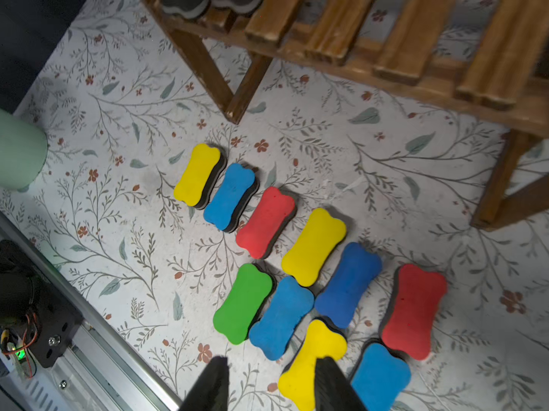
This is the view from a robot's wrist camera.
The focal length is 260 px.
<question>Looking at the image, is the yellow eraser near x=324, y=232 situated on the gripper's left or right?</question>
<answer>Going by the photo, right.</answer>
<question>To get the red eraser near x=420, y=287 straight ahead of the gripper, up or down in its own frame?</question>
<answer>It's down in the gripper's frame.</answer>
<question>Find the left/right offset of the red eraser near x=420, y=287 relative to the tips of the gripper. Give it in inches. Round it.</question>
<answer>5 in right, approximately.</answer>
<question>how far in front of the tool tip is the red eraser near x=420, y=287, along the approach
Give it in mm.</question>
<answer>114 mm more.</answer>
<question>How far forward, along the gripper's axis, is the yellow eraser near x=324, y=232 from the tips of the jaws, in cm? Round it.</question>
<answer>16 cm or so.</answer>
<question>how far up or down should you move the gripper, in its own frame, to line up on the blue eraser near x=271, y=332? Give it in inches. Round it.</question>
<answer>It's 4 in down in the gripper's frame.</answer>
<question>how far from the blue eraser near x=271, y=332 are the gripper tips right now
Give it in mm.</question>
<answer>About 158 mm straight-line.</answer>
